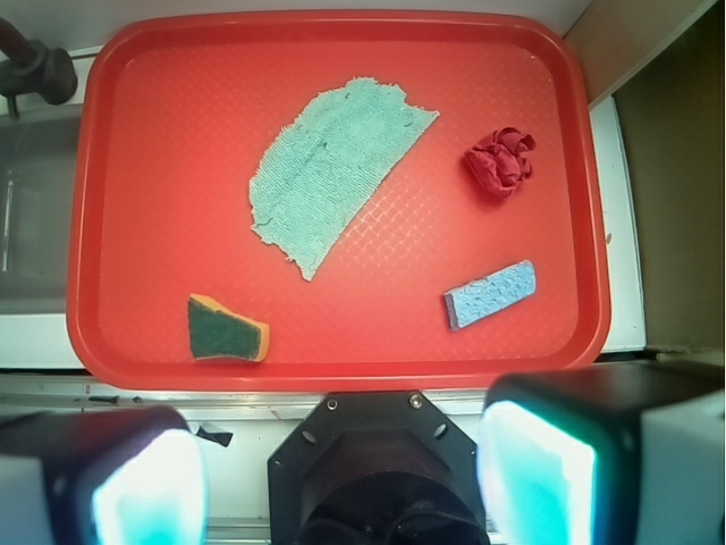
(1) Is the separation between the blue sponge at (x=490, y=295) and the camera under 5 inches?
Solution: No.
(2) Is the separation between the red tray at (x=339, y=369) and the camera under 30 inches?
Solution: Yes.
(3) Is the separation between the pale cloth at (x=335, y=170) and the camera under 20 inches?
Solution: Yes.
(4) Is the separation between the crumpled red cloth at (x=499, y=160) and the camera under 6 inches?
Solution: No.
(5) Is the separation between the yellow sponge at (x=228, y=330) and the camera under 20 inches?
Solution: Yes.
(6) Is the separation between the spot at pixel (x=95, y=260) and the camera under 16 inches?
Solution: Yes.
